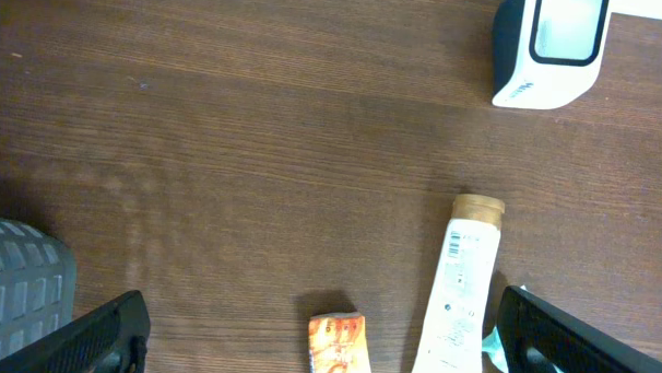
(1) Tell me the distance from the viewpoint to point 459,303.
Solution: 34.1 cm
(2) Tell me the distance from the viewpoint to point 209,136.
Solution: 36.7 cm
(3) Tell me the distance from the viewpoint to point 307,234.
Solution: 36.6 cm
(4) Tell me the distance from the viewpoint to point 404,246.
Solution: 37.6 cm
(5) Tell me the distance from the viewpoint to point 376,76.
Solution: 39.7 cm
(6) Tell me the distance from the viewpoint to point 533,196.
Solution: 40.0 cm
